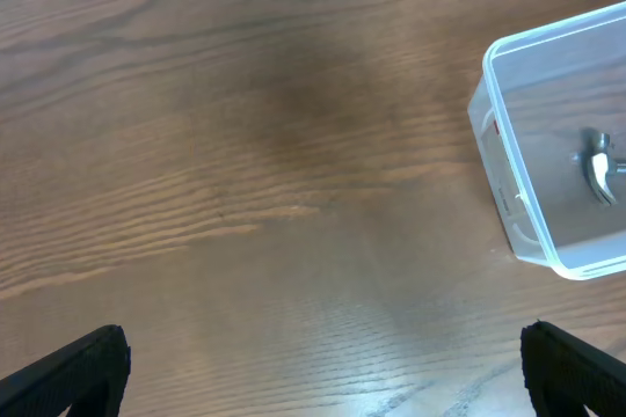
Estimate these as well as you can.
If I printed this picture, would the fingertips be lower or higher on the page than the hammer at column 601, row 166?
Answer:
lower
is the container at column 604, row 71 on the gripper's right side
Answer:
yes
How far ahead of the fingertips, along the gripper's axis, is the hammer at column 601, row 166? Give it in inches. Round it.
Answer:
11 inches
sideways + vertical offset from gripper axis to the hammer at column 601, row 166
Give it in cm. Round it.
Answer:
right by 25 centimeters, down by 5 centimeters
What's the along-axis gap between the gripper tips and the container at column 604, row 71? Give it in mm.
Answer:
324 millimeters
